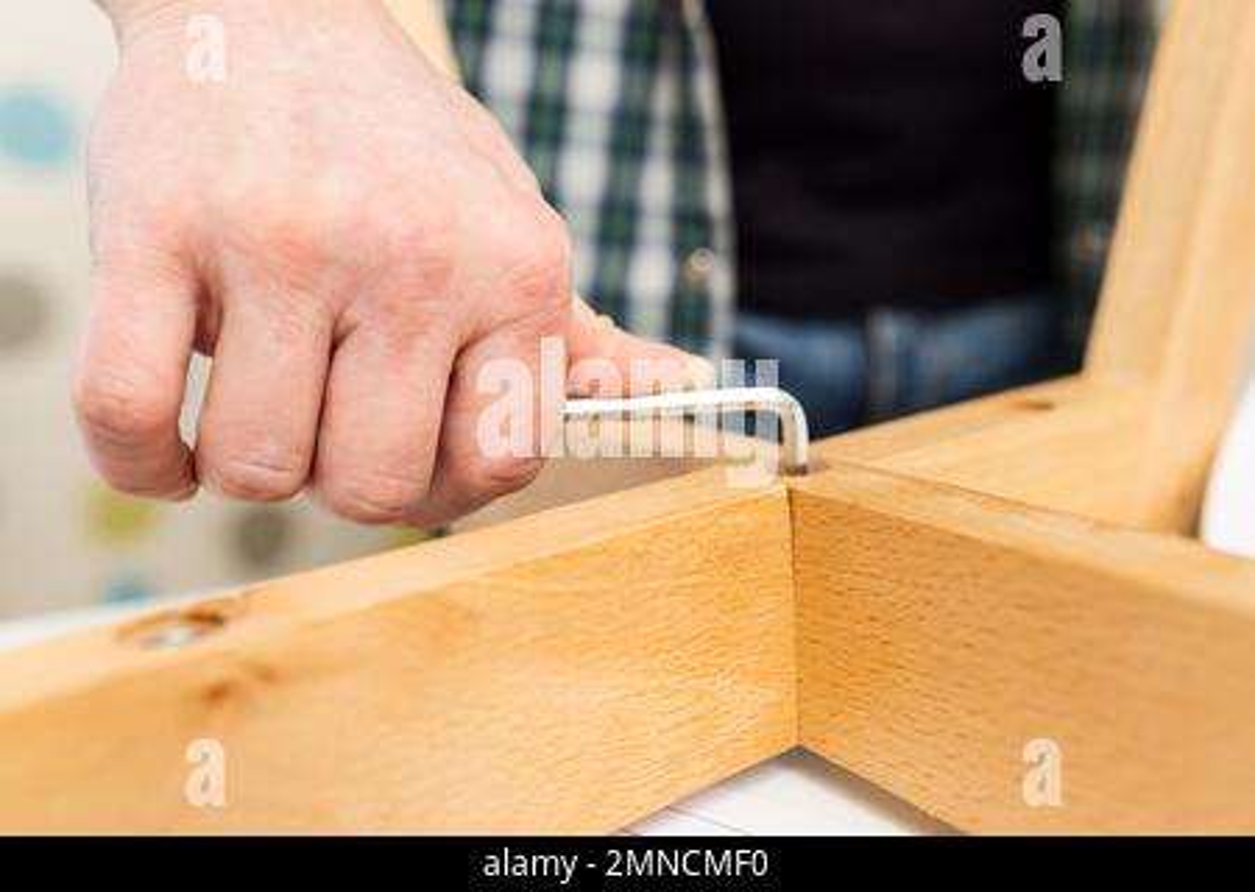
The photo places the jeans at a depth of 62.2 cm.
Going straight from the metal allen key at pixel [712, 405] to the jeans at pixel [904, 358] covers 29.3 cm.
